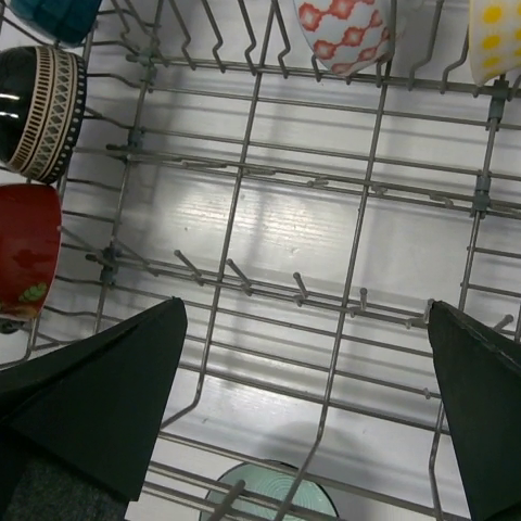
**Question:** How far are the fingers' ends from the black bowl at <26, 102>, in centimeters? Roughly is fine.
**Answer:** Approximately 30 cm.

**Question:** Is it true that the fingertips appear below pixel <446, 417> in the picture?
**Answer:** No.

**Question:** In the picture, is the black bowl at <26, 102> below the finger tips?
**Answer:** No.

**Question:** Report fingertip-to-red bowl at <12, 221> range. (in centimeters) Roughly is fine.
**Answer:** Approximately 28 cm.

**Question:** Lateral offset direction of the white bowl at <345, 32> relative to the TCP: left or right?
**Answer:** Right.

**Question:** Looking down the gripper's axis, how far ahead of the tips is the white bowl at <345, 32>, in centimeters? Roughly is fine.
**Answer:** Approximately 21 cm.

